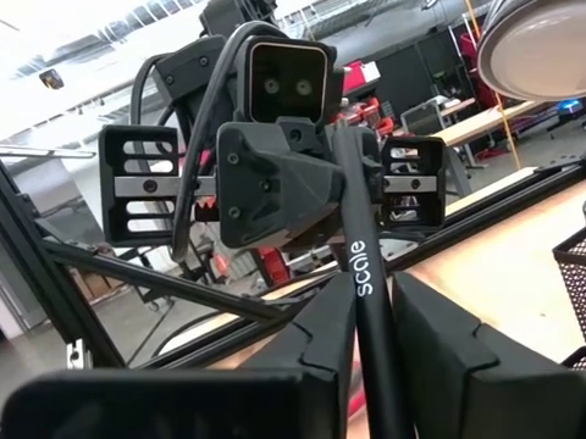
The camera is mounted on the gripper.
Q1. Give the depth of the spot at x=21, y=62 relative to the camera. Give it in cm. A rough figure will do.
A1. approx. 366 cm

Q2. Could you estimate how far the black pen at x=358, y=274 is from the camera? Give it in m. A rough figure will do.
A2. approx. 0.10 m

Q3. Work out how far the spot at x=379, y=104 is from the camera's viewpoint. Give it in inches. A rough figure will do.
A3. approx. 82 in

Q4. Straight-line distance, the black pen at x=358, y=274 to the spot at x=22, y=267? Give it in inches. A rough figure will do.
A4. approx. 21 in

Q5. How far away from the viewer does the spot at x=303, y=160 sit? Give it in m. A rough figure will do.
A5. approx. 0.14 m

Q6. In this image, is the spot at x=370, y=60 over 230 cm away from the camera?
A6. yes

